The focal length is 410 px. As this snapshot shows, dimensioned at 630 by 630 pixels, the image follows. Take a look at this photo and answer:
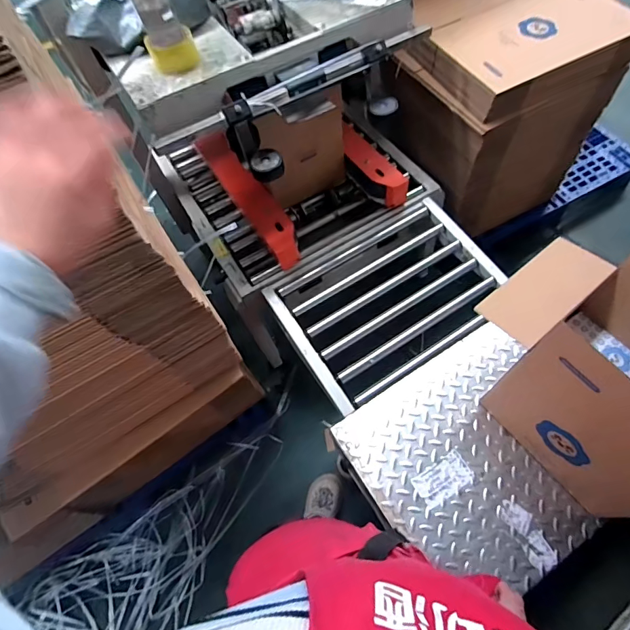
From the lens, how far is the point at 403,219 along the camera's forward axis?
1.291 metres

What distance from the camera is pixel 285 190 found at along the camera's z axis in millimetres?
1266

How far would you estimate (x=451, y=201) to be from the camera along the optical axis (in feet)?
4.841

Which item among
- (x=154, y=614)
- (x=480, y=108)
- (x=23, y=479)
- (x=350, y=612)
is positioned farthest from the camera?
(x=154, y=614)

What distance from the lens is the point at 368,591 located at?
0.926 ft

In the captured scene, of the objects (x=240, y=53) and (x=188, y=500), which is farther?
(x=188, y=500)

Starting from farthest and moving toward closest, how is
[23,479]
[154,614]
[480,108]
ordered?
[154,614], [480,108], [23,479]

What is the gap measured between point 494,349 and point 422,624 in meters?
0.881

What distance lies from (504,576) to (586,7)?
5.010 feet

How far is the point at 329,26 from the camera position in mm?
928

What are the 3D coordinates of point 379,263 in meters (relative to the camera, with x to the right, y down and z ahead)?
(0.201, -0.156, 1.245)

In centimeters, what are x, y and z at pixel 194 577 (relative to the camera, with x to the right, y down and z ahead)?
(-38.0, 84.8, 137.0)

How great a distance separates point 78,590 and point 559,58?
2.120 metres

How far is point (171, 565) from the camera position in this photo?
1.393m

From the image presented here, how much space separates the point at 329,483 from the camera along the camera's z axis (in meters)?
1.387

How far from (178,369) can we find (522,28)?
4.320 feet

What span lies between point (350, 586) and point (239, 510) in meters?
1.302

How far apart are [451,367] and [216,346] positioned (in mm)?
585

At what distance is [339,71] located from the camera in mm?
940

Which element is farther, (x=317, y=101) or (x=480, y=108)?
(x=480, y=108)

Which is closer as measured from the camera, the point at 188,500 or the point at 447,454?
the point at 447,454

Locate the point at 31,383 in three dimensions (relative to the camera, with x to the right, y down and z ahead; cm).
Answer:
(-22.0, 5.4, 34.6)

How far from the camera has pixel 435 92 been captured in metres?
1.235
